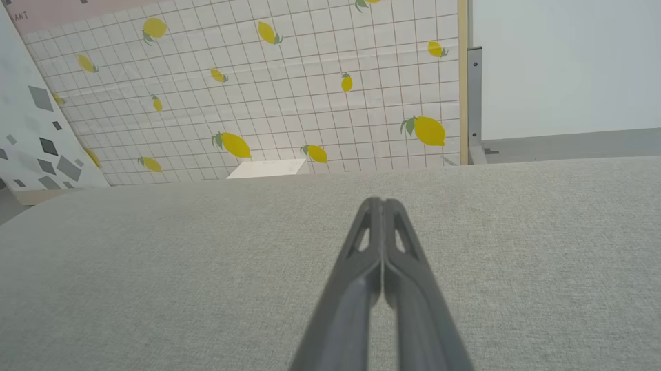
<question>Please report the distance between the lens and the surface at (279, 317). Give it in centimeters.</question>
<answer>26.2 cm.</answer>
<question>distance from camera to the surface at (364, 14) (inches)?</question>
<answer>29.7 in.</answer>
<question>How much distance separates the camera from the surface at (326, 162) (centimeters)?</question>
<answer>99.9 cm.</answer>
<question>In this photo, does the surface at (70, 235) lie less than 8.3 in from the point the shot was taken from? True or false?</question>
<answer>False.</answer>
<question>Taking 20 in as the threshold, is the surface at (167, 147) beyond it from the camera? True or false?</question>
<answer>True.</answer>
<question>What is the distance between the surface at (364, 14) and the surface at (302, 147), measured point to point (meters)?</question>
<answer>0.398 m.</answer>
